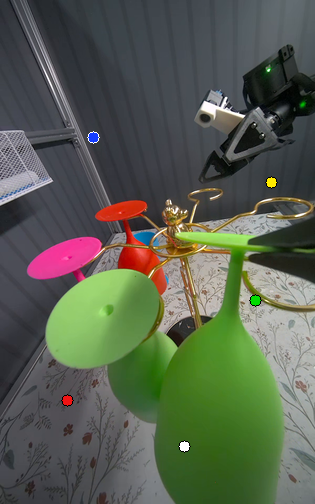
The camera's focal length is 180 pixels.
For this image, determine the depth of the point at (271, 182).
0.738m
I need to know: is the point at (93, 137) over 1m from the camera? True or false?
False
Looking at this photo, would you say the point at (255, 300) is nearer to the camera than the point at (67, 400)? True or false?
False
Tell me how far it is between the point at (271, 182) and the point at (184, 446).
0.866m
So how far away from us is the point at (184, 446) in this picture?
0.102m
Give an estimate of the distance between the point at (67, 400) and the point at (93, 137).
0.852m
